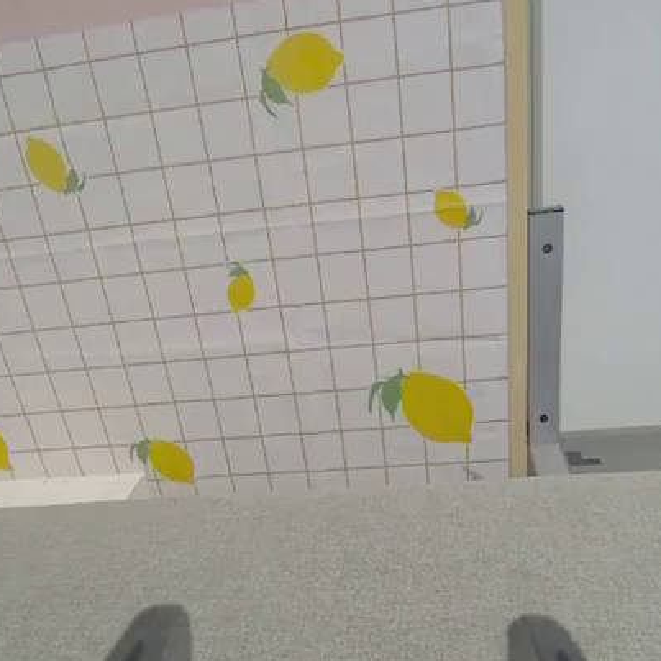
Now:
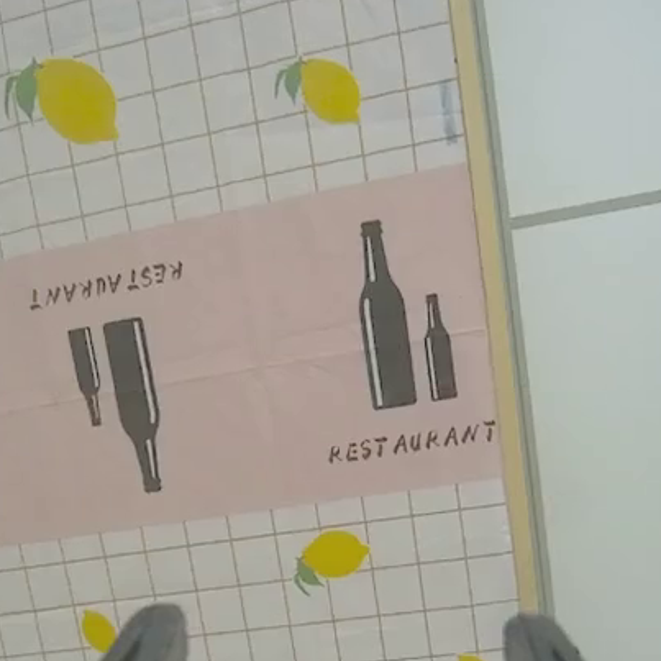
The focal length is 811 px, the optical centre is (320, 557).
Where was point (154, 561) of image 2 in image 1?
[101, 75]
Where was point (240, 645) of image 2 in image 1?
[201, 179]
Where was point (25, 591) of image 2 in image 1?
out of view
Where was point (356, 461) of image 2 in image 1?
out of view
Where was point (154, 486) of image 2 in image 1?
out of view
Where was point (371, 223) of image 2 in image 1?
out of view
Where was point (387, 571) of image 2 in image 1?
[363, 86]
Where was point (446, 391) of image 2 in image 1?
out of view
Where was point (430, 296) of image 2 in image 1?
out of view
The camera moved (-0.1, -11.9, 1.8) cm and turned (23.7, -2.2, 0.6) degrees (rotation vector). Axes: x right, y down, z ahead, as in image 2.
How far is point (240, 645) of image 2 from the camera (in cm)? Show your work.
In image 1: (201, 179)
Lens distortion: small
With the camera's turn undone = (201, 179) rotated by (-23.7, 2.2, -0.6) degrees = (241, 541)
Shift in y = 541 - 645 = -104 px
Pixels from centre = 541 - 557 = -16 px
Depth = (focal length * move down - pixels from centre * move ahead) / shift = (811 * (-11.9) - (-16) * 1.8) / (-104) = (-9650.9 - (-28.8)) / (-104) = -9622.1 / (-104) = 92.5 cm
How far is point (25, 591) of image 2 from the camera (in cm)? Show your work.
In image 1: out of view, so can't triangulate
Estimated depth ≈ 94.2 cm
